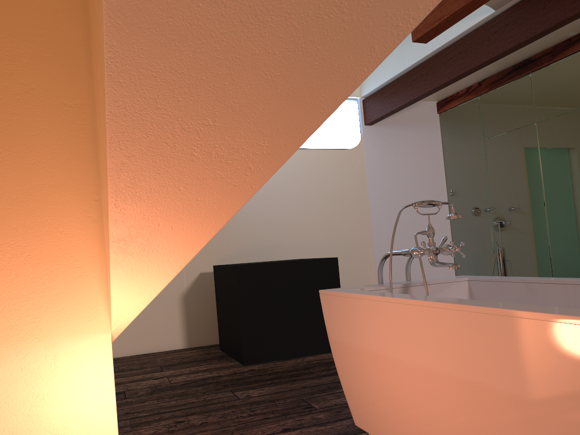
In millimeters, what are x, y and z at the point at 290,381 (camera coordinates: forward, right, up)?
(3266, 6, -937)

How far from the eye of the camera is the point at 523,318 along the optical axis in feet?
3.88

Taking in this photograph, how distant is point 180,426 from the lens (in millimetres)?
2550

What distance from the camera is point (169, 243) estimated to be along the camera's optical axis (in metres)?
1.32

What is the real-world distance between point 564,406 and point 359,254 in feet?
14.4

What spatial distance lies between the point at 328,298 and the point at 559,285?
0.90 m

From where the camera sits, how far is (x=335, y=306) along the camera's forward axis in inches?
83.3

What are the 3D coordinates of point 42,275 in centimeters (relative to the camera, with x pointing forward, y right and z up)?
(164, -81, -12)

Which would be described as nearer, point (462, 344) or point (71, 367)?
point (462, 344)

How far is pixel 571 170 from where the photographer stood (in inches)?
174

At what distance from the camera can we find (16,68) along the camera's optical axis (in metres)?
1.67

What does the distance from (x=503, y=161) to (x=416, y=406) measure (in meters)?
4.11

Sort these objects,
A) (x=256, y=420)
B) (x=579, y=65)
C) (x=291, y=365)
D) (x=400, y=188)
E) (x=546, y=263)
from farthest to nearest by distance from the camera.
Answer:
(x=400, y=188)
(x=546, y=263)
(x=579, y=65)
(x=291, y=365)
(x=256, y=420)

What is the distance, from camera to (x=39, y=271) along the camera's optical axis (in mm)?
1641

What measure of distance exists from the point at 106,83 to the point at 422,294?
1.77m

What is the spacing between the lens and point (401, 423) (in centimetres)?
176

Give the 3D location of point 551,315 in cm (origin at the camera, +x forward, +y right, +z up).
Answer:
(111, 58, -17)

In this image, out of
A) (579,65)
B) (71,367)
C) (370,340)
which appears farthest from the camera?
(579,65)

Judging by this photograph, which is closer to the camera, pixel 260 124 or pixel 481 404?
pixel 260 124

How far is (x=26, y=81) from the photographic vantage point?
1.68 meters

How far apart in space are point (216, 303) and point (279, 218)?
115cm

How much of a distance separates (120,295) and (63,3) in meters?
1.06
